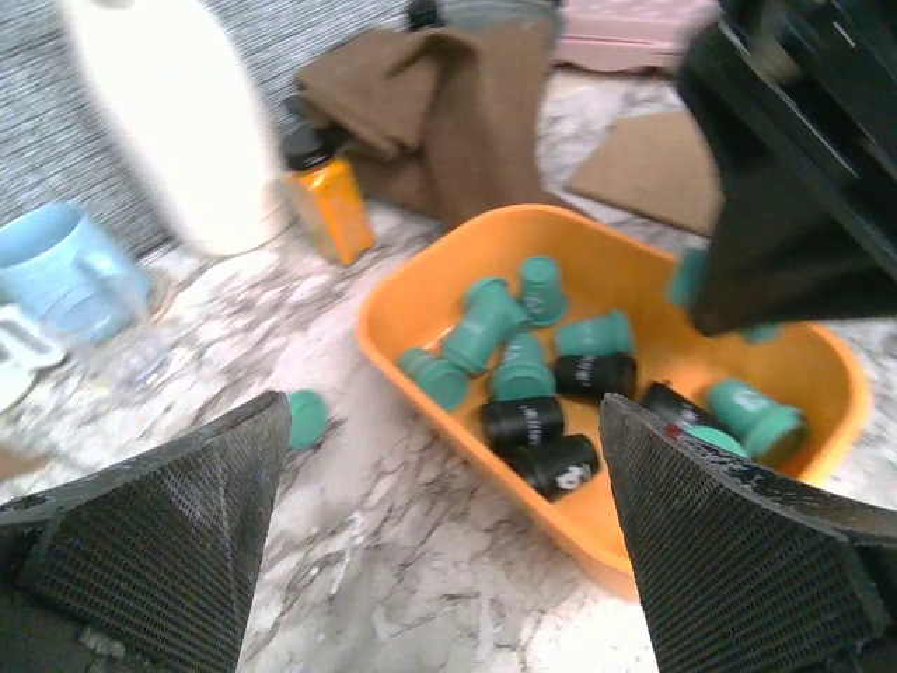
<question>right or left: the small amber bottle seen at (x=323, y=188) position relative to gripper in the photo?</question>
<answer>left</answer>
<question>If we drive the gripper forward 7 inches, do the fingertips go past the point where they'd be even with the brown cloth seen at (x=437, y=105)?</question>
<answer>no</answer>
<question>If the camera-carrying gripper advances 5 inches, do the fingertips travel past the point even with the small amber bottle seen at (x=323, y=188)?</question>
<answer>no</answer>
